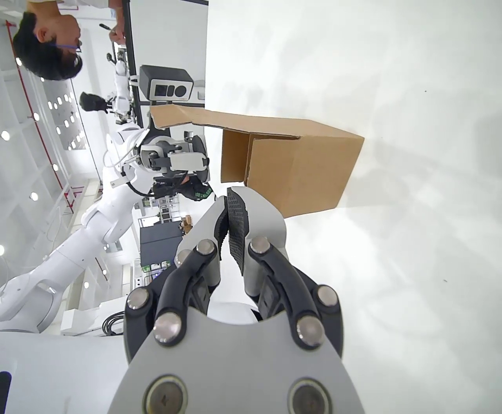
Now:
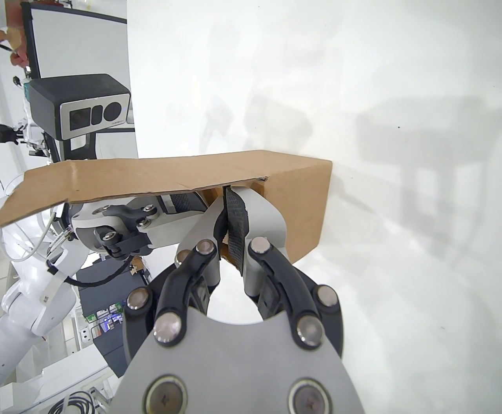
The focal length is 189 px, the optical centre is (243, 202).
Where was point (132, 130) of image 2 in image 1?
[199, 107]
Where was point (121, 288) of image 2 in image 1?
[171, 247]
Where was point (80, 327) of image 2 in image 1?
[135, 276]
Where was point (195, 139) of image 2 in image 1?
[249, 112]
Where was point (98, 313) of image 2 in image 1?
[152, 265]
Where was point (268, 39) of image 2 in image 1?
[318, 22]
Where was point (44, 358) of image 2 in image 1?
[103, 294]
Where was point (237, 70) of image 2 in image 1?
[290, 49]
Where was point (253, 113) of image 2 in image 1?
[299, 88]
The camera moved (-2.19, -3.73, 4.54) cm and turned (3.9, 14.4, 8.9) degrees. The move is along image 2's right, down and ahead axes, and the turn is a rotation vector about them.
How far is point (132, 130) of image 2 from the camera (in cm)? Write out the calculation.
Match in image 1: (199, 107)
Lens distortion: small
With the camera's turn undone = (199, 107) rotated by (-3.9, -14.4, -8.9) degrees = (132, 126)
Parallax in y = 126 - 130 = -4 px, too small to triangulate
Depth by eye: about 71.5 cm
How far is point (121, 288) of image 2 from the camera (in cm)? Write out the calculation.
Match in image 1: (171, 247)
Lens distortion: small
With the camera's turn undone = (171, 247) rotated by (-3.9, -14.4, -8.9) degrees = (118, 285)
Parallax in x = 118 - 121 = -3 px, too small to triangulate
Depth by eye: about 451.4 cm
